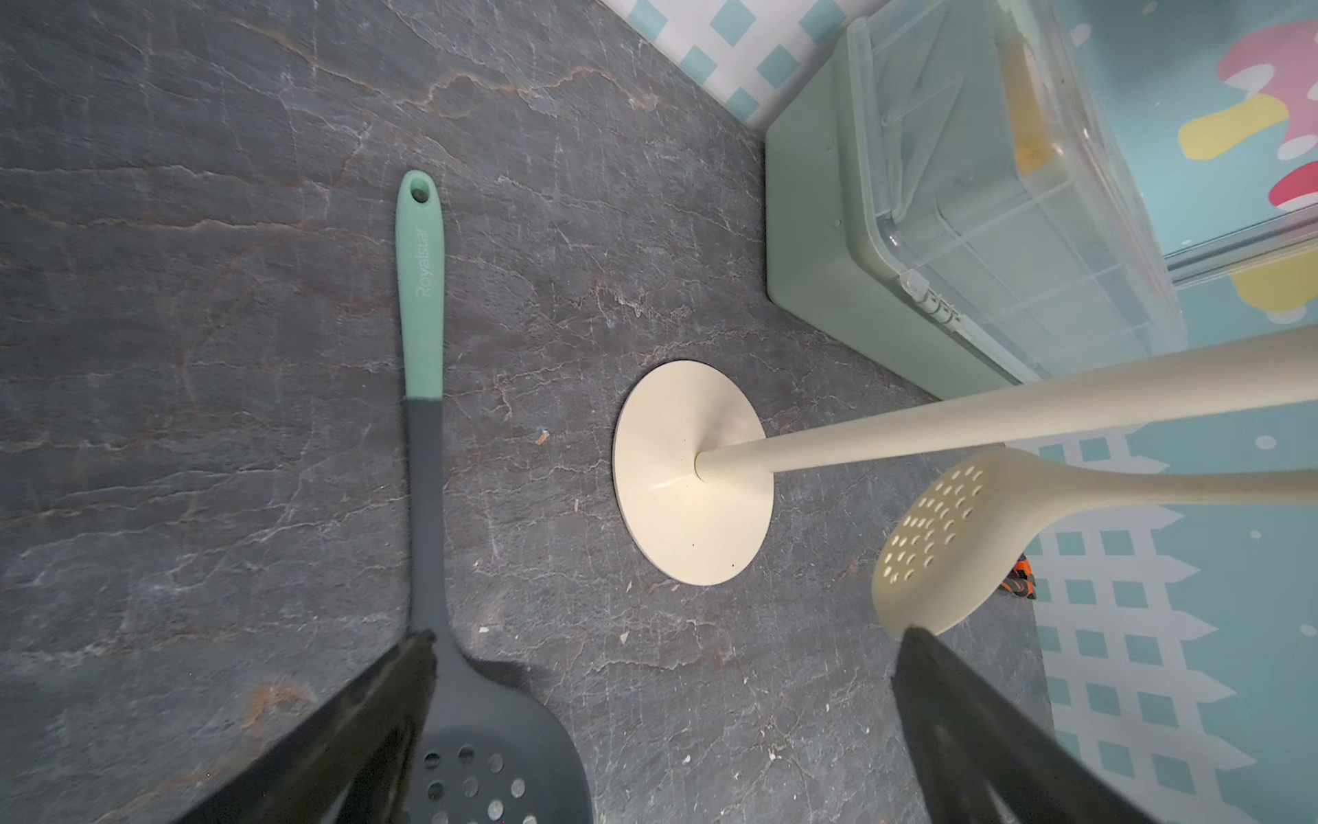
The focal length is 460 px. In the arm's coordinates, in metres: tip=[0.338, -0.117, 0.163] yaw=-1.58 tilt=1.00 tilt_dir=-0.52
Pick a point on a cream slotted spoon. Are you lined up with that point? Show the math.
Cream slotted spoon: pixel (954, 547)
Going straight down, the gripper lands at: (463, 618)
Error right in the image ≈ 0.145 m
Error up in the image ≈ 0.025 m
Image right, in the arm's axes = (cos(yaw), sin(yaw)) = (cos(-1.58), sin(-1.58)) = (-0.009, -1.000)
Image up, in the arm's axes = (-sin(yaw), cos(yaw)) = (1.000, -0.009)
Move = error right * image right + error up * image up = 0.145 * (-0.009, -1.000) + 0.025 * (1.000, -0.009) = (0.024, -0.145) m
Target = tip + move = (0.338, -0.117) + (0.024, -0.145) = (0.362, -0.262) m
Distance to move = sqrt(0.024^2 + (-0.145)^2) = 0.147 m
Lined up (within 0.02 m)? 0.147 >= 0.02, so no
